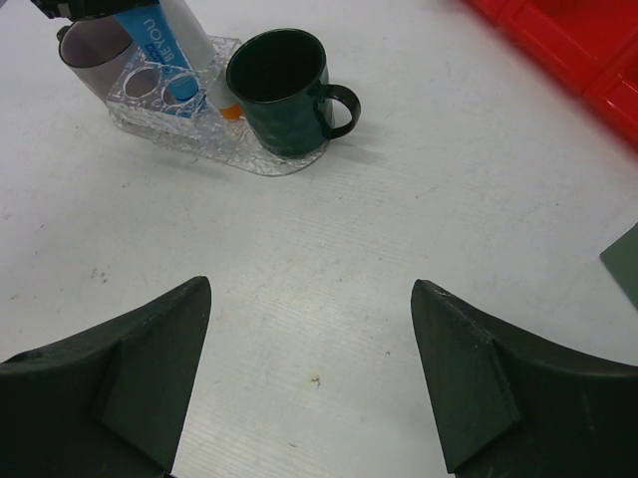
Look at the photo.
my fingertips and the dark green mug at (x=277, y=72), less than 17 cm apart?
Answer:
No.
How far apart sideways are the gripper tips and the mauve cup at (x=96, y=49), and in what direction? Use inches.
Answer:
left by 9.6
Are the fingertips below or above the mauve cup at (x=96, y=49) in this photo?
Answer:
Below.
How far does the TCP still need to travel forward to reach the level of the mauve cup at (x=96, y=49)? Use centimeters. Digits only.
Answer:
35.8
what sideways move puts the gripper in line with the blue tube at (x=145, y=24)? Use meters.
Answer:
left by 0.149
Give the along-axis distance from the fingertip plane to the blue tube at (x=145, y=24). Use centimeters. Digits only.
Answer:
28.4
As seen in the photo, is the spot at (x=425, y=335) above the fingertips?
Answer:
No.
